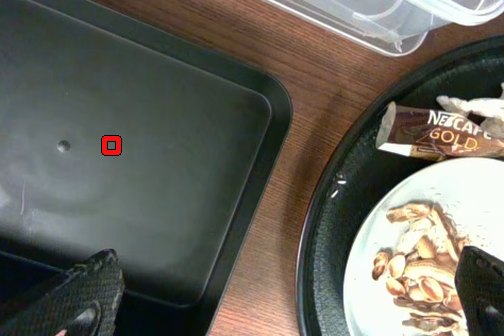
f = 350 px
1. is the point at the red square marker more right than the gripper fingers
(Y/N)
N
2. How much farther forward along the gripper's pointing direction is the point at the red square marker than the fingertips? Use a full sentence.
To be level with the point at the red square marker, the gripper must still advance 14.3 centimeters.
